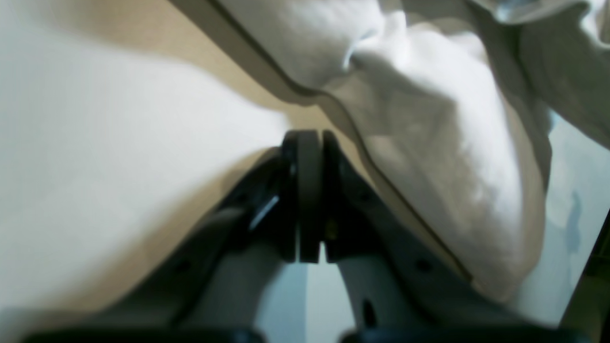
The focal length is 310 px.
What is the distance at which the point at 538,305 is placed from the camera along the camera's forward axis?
0.23m

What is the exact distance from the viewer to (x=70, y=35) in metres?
0.09

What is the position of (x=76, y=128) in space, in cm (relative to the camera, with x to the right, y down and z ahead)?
(-6.2, -1.2, 8.5)

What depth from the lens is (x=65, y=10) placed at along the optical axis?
0.08 m

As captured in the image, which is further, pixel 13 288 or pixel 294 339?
pixel 294 339

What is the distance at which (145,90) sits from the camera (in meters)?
0.09

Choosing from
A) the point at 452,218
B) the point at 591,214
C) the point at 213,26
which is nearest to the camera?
the point at 213,26

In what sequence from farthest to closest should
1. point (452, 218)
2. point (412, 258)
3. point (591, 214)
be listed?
point (591, 214), point (452, 218), point (412, 258)

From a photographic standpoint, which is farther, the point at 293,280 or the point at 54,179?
the point at 293,280

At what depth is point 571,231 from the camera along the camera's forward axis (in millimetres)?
253

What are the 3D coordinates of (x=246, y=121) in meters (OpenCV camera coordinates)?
(-0.020, -0.017, 0.107)

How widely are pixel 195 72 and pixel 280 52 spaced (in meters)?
0.03

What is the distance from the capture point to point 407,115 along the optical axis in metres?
0.13

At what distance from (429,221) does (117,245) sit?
126 millimetres

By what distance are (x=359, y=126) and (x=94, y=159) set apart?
0.09m

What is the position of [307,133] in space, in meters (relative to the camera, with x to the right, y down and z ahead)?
(0.001, -0.014, 0.115)

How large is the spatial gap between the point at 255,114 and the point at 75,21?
0.185 ft

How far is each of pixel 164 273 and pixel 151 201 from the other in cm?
3.8

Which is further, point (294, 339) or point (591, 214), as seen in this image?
point (591, 214)

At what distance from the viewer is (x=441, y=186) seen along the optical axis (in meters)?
0.14

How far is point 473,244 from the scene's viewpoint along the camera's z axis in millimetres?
148

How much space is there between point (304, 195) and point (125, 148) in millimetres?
55

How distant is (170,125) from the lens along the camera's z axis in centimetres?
9.6
